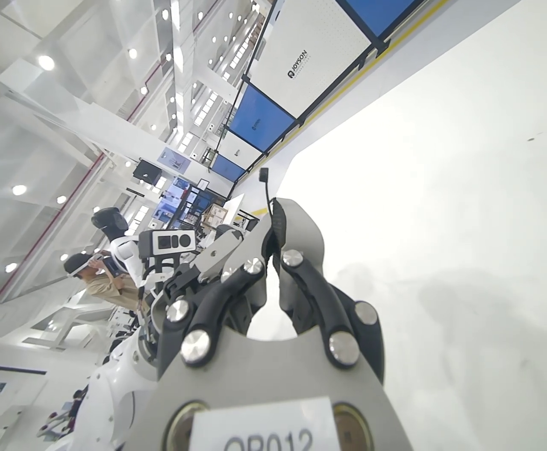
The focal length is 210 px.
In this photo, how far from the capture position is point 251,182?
407.5cm

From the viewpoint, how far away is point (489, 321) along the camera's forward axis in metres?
0.142

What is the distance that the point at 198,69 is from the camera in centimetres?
566.0

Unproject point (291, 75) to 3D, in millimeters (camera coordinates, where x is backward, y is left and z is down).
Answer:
(-2403, -188, -1761)

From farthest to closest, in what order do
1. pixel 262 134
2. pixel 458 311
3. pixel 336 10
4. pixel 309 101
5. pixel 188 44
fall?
1. pixel 188 44
2. pixel 262 134
3. pixel 309 101
4. pixel 336 10
5. pixel 458 311

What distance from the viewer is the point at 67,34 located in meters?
3.679

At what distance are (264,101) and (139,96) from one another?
16.795 feet

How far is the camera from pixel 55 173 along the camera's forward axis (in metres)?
5.020

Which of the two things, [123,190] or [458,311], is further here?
[123,190]

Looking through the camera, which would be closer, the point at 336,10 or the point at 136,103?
the point at 336,10

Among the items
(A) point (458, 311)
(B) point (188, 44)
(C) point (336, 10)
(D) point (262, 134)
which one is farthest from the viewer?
(B) point (188, 44)

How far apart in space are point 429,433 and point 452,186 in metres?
0.217

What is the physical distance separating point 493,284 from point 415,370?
0.311 feet

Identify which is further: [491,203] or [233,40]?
[233,40]

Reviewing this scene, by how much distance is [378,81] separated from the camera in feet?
5.453

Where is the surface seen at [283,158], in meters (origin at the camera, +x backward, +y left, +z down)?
(-3.049, -0.115, -0.902)

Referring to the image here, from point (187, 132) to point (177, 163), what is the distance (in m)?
1.621

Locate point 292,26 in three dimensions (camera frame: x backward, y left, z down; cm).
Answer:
(-195.0, -15.8, -193.2)

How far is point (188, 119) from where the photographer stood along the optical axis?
6055mm

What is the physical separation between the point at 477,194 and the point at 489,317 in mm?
110

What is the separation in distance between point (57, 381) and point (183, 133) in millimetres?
6632

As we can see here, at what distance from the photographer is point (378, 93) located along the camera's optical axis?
158.5cm

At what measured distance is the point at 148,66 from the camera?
5.447m
